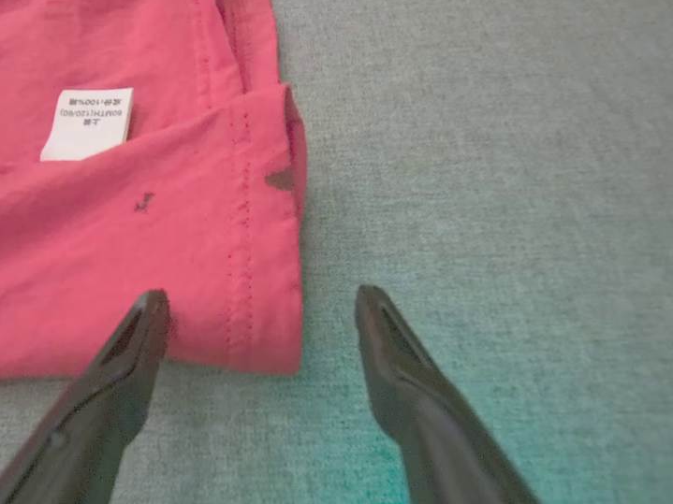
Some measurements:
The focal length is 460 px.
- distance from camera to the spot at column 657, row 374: 12.0 centimetres.
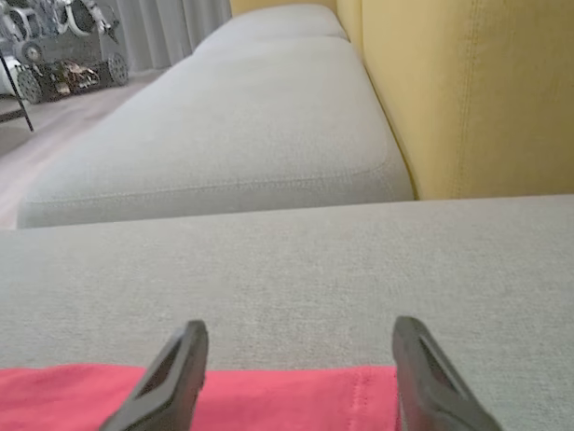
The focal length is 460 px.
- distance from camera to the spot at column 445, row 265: 30.4 centimetres.
